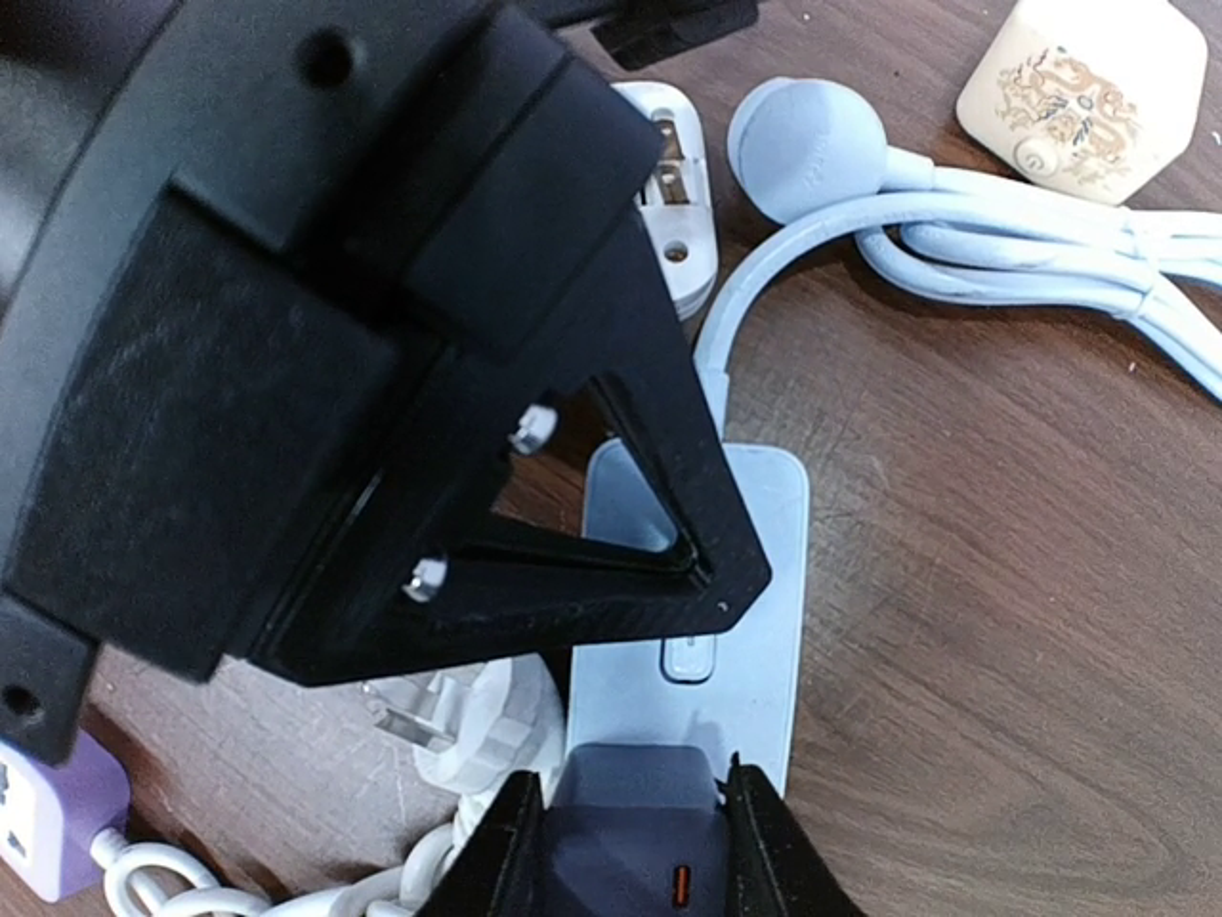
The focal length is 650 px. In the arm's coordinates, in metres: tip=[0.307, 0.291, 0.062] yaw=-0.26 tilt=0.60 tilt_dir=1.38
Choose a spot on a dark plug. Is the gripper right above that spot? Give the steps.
Dark plug: at (621, 877)
Going straight down, the gripper lands at: (630, 801)
Offset right in the picture ≈ 0.000 m
Offset up in the picture ≈ -0.006 m
Picture right, in the arm's axes = (cos(yaw), sin(yaw)) = (cos(-0.26), sin(-0.26)) = (0.966, -0.257)
Picture up, in the arm's axes = (-sin(yaw), cos(yaw)) = (0.257, 0.966)
Move = offset right × picture right + offset up × picture up = 0.000 × (0.966, -0.257) + (-0.006) × (0.257, 0.966) = (-0.002, -0.006) m
Target = tip + move = (0.307, 0.291) + (-0.002, -0.006) = (0.305, 0.285) m
Distance to move = √((-0.002)² + (-0.006)²) = 0.006 m
Lined up (within 0.02 m)? 0.006 < 0.02, so yes
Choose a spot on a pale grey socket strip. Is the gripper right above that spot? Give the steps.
Pale grey socket strip: at (764, 650)
Going straight down, the gripper lands at: (630, 801)
Offset right in the picture ≈ 0.025 m
Offset up in the picture ≈ 0.021 m
Picture right, in the arm's axes = (cos(yaw), sin(yaw)) = (cos(-0.26), sin(-0.26)) = (0.966, -0.257)
Picture up, in the arm's axes = (-sin(yaw), cos(yaw)) = (0.257, 0.966)
Move = offset right × picture right + offset up × picture up = 0.025 × (0.966, -0.257) + 0.021 × (0.257, 0.966) = (0.030, 0.014) m
Target = tip + move = (0.307, 0.291) + (0.030, 0.014) = (0.337, 0.305) m
Distance to move = √(0.030² + 0.014²) = 0.033 m
Lined up (within 0.02 m)? 0.033 ≥ 0.02, so no
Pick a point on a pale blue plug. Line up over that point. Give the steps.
Pale blue plug: at (802, 151)
Going straight down, the gripper lands at: (630, 801)
Offset right in the picture ≈ 0.041 m
Offset up in the picture ≈ 0.126 m
Picture right, in the arm's axes = (cos(yaw), sin(yaw)) = (cos(-0.26), sin(-0.26)) = (0.966, -0.257)
Picture up, in the arm's axes = (-sin(yaw), cos(yaw)) = (0.257, 0.966)
Move = offset right × picture right + offset up × picture up = 0.041 × (0.966, -0.257) + 0.126 × (0.257, 0.966) = (0.072, 0.111) m
Target = tip + move = (0.307, 0.291) + (0.072, 0.111) = (0.379, 0.402) m
Distance to move = √(0.072² + 0.111²) = 0.132 m
Lined up to begin with (within 0.02 m)? 0.132 ≥ 0.02, so no
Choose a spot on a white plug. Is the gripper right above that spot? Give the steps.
White plug: at (669, 191)
Going straight down, the gripper lands at: (630, 801)
Offset right in the picture ≈ 0.010 m
Offset up in the picture ≈ 0.122 m
Picture right, in the arm's axes = (cos(yaw), sin(yaw)) = (cos(-0.26), sin(-0.26)) = (0.966, -0.257)
Picture up, in the arm's axes = (-sin(yaw), cos(yaw)) = (0.257, 0.966)
Move = offset right × picture right + offset up × picture up = 0.010 × (0.966, -0.257) + 0.122 × (0.257, 0.966) = (0.041, 0.115) m
Target = tip + move = (0.307, 0.291) + (0.041, 0.115) = (0.348, 0.406) m
Distance to move = √(0.041² + 0.115²) = 0.122 m
Lined up (within 0.02 m)? 0.122 ≥ 0.02, so no
